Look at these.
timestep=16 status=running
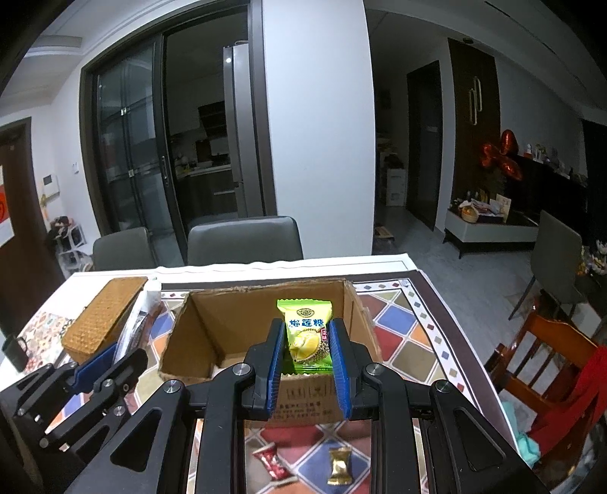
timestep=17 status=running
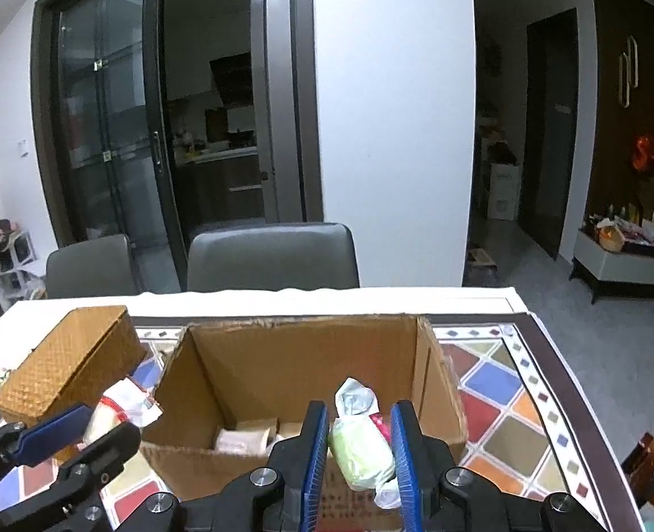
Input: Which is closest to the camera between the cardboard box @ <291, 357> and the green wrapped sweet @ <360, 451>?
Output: I'd say the green wrapped sweet.
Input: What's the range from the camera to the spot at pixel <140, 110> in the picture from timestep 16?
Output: The depth is 3.5 ft.
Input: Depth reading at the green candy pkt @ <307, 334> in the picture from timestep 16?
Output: It's about 0.4 ft away.
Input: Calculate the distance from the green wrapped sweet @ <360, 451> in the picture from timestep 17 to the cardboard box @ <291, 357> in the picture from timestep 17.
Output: I'd say 0.8 ft.
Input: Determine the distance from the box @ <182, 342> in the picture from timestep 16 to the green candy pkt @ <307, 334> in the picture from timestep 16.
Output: Straight line: 0.7 ft.
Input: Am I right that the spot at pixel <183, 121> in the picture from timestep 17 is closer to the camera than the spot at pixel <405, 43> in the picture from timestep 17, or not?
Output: No.
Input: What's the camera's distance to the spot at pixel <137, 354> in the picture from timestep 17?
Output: Around 1.7 ft.
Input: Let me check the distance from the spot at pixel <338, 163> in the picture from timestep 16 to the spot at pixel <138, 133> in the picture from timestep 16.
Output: They're about 4.7 ft apart.
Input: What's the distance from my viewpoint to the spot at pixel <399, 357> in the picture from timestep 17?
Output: Its depth is about 1.1 ft.
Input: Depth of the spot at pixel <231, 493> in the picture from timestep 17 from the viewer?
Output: I'd say 0.2 ft.
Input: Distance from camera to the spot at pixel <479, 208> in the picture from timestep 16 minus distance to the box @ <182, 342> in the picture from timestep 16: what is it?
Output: Roughly 4.9 ft.
